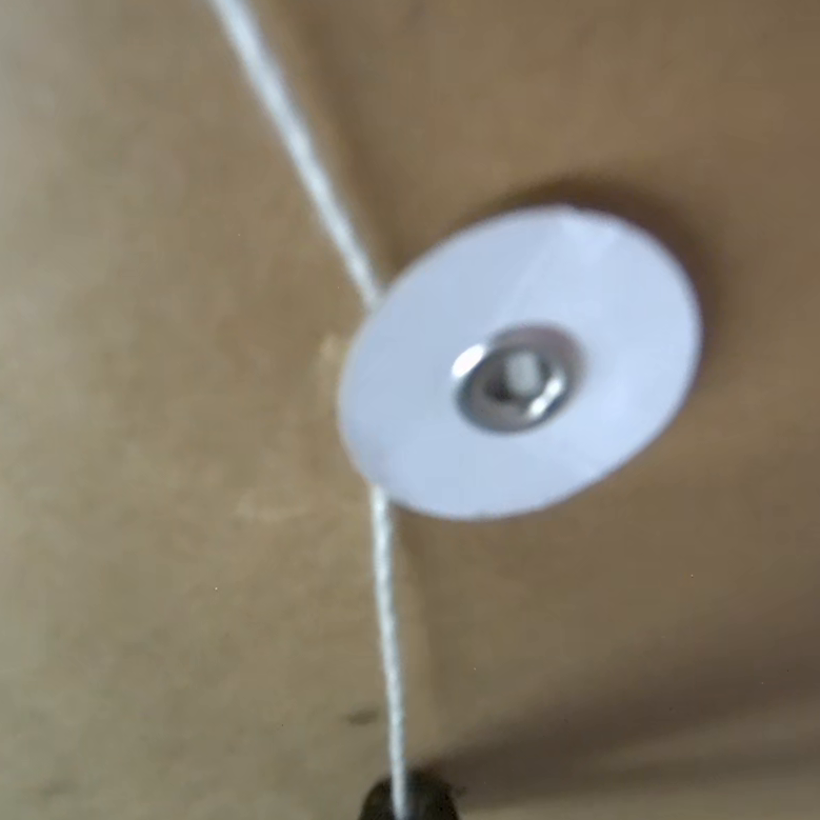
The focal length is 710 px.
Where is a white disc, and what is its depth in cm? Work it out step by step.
Position in the image: (547, 272)
Edges: (350, 453), (683, 273)
Size in pixels = sqrt((683 - 350)^2 + (453 - 273)^2) = 379 px
Real size: about 2.8 cm
Depth = focal length * real size / size in pixels = 710 * 2.8 / 379 = 5.2 cm
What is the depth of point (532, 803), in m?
0.095
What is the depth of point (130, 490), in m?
0.061
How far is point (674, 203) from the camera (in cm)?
4.8
